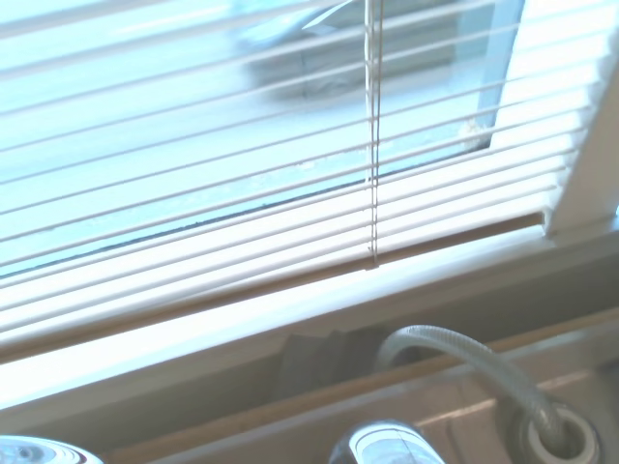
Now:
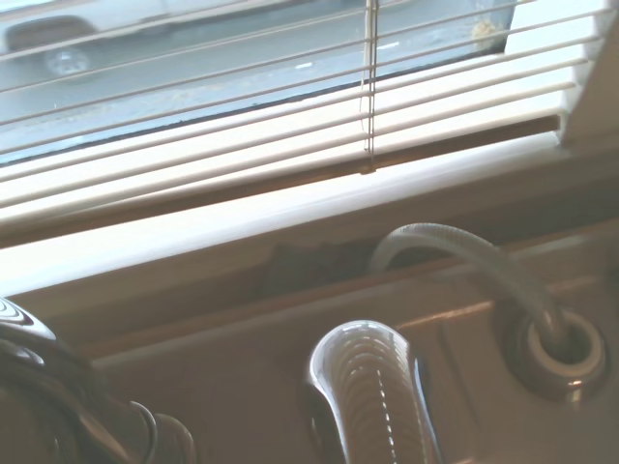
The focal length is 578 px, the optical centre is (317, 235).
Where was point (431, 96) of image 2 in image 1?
[427, 202]
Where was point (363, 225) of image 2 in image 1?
[368, 316]
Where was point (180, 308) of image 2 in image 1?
[197, 401]
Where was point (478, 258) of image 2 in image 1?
[479, 361]
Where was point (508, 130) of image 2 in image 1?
[497, 226]
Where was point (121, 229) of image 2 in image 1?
[144, 330]
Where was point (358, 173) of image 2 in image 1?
[363, 269]
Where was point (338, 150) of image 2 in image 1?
[344, 251]
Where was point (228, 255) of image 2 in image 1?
[244, 350]
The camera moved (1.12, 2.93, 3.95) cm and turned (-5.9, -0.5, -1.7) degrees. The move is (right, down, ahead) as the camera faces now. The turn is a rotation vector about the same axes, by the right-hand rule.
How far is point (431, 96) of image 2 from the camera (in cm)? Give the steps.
Same point in image 1: (427, 202)
Lens distortion: small
Without the rotation = (427, 202) rotated by (5.9, 0.5, 1.7) degrees = (435, 145)
Disparity in y = 145 - 96 = 49 px
Pixels from centre = 145 - 235 = -90 px
Depth = (focal length * move down - pixels from centre * move ahead) / disparity = (578 * 2.93 - (-90) * 3.95) / 49 = (1693.54 - (-355.5)) / 49 = 2049.04 / 49 = 41.8 cm
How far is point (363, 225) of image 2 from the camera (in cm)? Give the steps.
Same point in image 1: (368, 316)
Lens distortion: small
Without the rotation = (368, 316) rotated by (5.9, 0.5, 1.7) degrees = (371, 258)
Disparity in y = 258 - 225 = 33 px
Pixels from centre = 258 - 235 = 23 px
Depth = (focal length * move down - pixels from centre * move ahead) / disparity = (578 * 2.93 - 23 * 3.95) / 33 = (1693.54 - 90.85) / 33 = 1602.69 / 33 = 48.6 cm
